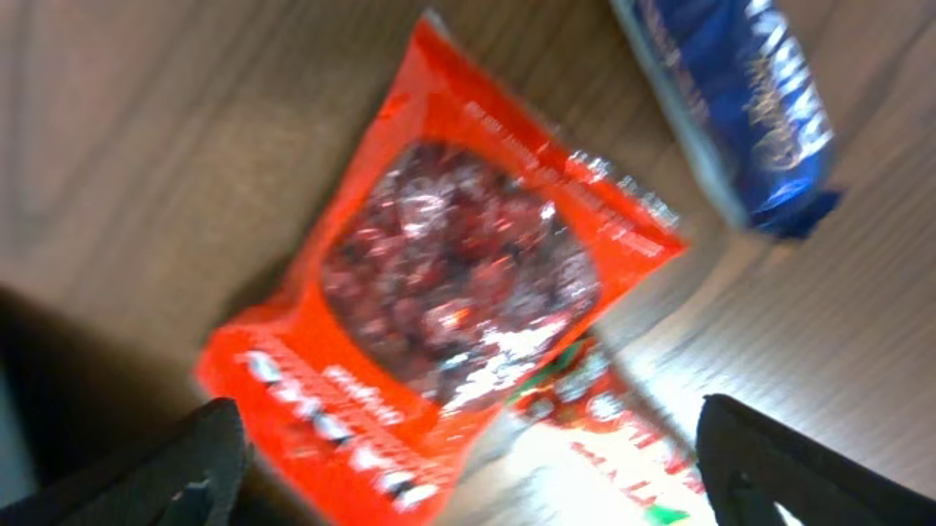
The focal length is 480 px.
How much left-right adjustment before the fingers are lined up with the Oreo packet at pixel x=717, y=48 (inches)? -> 2.7 in to the right.
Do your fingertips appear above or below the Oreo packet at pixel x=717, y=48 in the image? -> Below.
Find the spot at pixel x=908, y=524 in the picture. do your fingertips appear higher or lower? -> Higher.
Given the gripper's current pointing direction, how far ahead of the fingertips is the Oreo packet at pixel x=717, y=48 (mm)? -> 70 mm.
